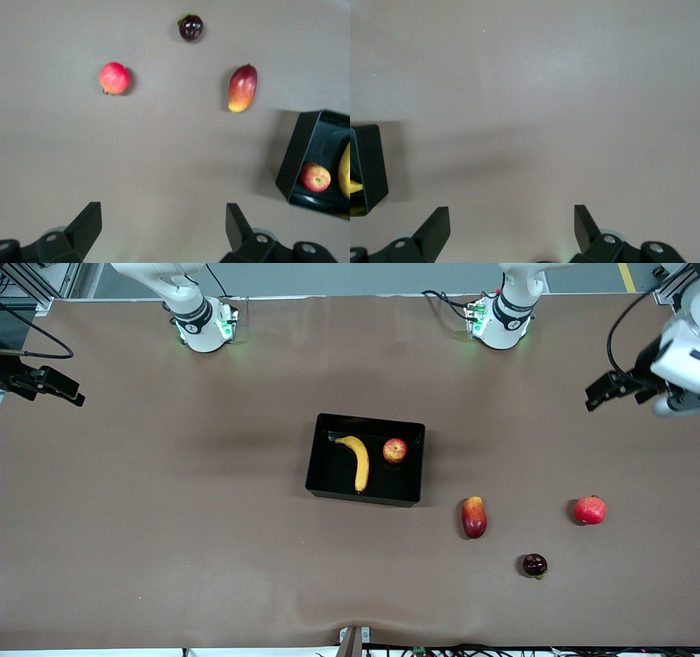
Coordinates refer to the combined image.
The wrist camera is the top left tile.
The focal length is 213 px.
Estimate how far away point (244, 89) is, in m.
0.522
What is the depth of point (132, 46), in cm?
57.6
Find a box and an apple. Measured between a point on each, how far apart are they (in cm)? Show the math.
Box: pixel (298, 156), depth: about 52.0 cm
Apple: pixel (315, 177), depth: about 53.3 cm
Gap across the image: about 7.6 cm
Depth gap = 53.3 - 52.0 = 1.3 cm
Straight-line distance = sqrt(gap across the image^2 + depth gap^2) = sqrt(7.6^2 + 1.3^2) = 7.7 cm
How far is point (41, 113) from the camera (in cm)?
61.9
